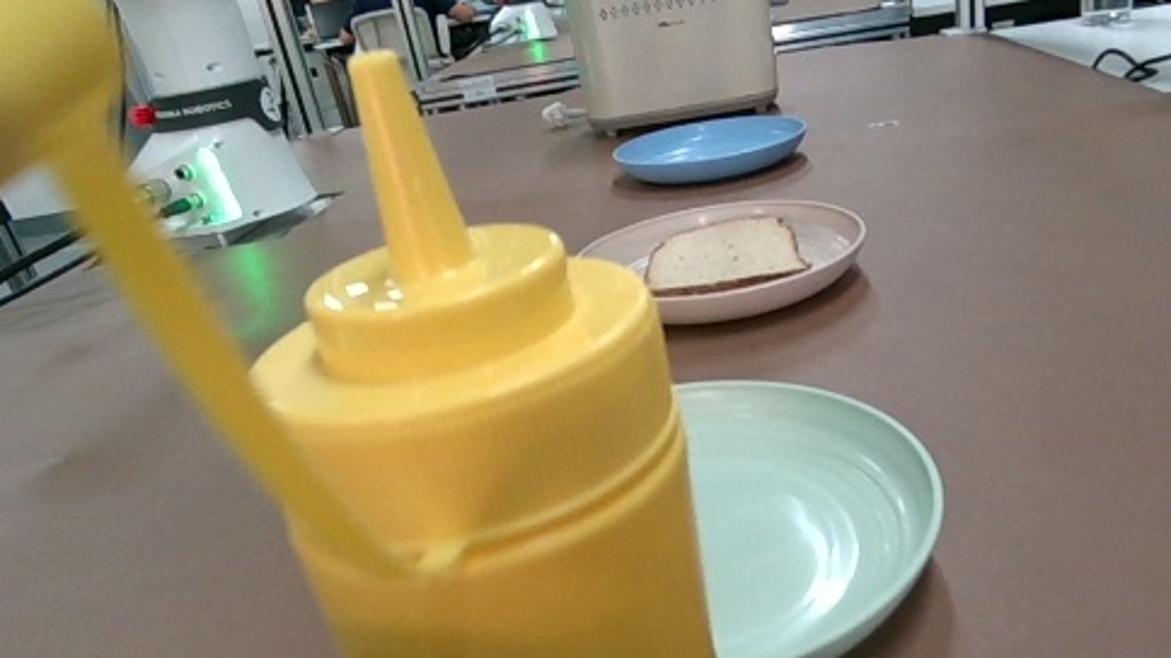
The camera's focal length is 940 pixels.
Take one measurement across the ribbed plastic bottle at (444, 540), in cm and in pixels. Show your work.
Actual size ≈ 5.5 cm
Edges: (307, 569), (689, 489)
Size in the image = √((689 - 307)² + (569 - 489)²) = 390 px
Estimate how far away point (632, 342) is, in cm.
12.9
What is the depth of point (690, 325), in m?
0.57
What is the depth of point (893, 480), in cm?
35.9
